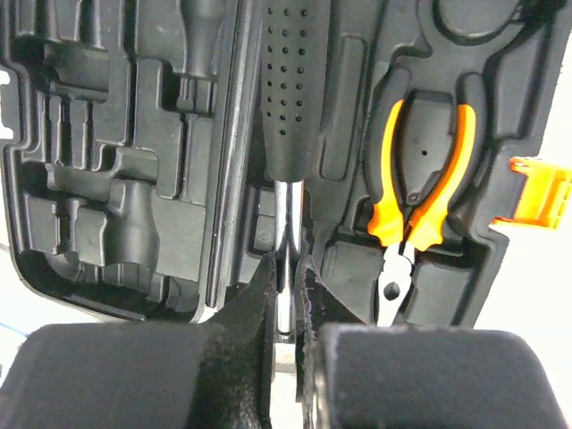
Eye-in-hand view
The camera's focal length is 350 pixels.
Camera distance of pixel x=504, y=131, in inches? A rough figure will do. 7
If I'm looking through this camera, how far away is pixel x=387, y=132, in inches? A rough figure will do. 7
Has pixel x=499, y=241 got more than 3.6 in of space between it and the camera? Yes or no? yes
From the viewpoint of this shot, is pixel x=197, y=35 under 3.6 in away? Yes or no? no
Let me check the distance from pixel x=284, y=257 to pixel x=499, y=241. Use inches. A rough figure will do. 5
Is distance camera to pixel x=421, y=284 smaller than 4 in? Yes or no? no
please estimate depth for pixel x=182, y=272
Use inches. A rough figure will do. 9
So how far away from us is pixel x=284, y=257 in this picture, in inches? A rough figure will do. 5
